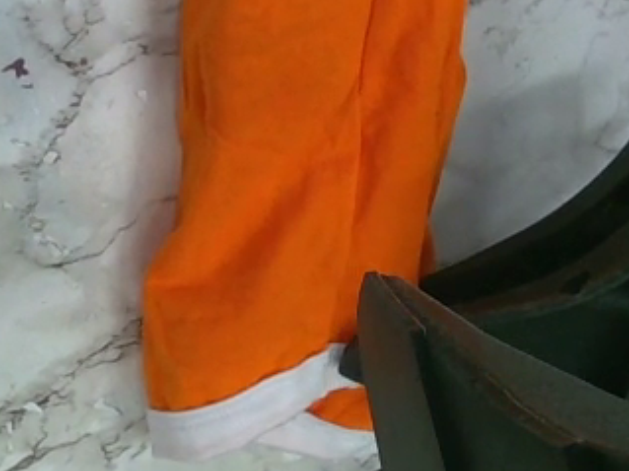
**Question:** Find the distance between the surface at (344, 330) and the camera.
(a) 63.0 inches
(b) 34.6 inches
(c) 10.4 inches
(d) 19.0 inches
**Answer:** (c)

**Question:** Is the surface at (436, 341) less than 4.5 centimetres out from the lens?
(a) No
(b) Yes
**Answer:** (a)

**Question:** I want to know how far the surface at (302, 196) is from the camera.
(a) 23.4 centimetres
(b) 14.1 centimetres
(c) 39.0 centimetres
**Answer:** (a)

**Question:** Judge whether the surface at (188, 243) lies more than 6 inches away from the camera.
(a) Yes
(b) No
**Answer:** (a)

